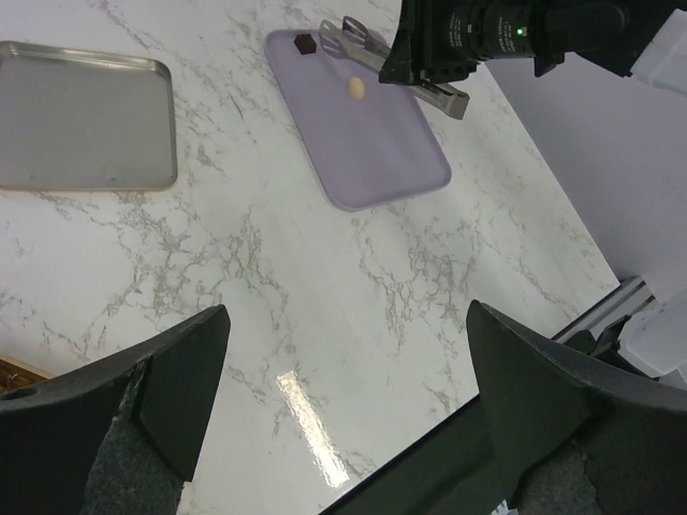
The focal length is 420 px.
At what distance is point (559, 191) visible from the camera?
0.768 metres

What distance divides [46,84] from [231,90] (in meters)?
0.212

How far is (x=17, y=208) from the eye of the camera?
427 mm

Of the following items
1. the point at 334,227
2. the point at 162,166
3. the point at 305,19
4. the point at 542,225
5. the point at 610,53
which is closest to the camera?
the point at 610,53

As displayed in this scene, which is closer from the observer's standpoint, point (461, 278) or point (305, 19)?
point (461, 278)

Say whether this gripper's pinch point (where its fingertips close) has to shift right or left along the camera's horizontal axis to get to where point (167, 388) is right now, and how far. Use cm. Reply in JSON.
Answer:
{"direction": "left", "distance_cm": 4.1}

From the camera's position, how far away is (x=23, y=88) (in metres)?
0.469

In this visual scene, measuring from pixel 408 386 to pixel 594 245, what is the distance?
1.549ft

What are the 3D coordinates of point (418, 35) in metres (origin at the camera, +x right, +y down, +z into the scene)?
(0.070, -0.230, 0.428)

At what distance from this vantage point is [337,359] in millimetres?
503

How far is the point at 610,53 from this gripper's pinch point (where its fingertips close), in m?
0.312

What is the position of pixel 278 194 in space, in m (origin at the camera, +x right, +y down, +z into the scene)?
(-0.092, -0.084, 0.546)

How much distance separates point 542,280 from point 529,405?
640 millimetres

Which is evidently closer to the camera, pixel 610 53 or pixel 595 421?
pixel 595 421

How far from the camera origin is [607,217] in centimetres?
78.1

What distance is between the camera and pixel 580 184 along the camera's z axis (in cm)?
79.8

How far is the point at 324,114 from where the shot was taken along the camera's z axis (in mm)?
617

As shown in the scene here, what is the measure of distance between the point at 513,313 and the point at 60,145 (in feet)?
2.062

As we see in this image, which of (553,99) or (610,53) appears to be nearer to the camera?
(610,53)

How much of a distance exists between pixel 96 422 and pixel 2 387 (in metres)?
0.387

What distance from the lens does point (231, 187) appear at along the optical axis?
52.5cm

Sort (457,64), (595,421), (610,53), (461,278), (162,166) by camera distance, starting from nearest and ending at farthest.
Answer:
(595,421) < (610,53) < (457,64) < (162,166) < (461,278)

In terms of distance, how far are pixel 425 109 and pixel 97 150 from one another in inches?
19.38

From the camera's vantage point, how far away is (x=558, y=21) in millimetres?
316

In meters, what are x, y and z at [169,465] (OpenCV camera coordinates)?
(-0.043, 0.049, 0.100)

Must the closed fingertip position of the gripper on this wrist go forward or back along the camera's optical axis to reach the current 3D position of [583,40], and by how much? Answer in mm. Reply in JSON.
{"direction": "forward", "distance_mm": 163}

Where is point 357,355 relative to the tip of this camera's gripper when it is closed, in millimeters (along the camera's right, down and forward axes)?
(12, 99, 365)
